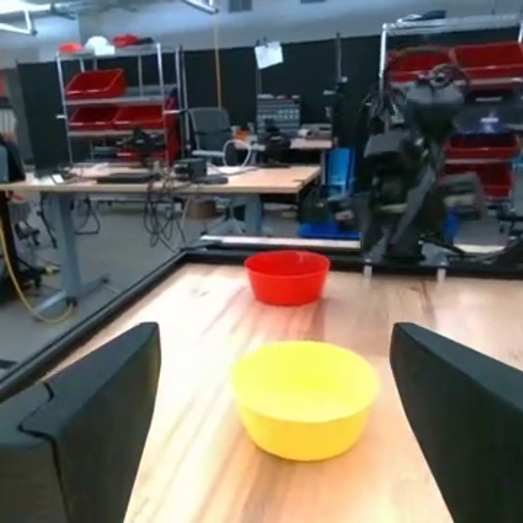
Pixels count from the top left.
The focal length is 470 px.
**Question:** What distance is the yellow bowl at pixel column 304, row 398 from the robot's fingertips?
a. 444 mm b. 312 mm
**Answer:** b

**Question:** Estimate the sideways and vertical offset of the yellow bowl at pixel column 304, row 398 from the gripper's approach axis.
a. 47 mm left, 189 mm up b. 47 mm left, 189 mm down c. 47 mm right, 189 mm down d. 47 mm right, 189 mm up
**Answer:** c

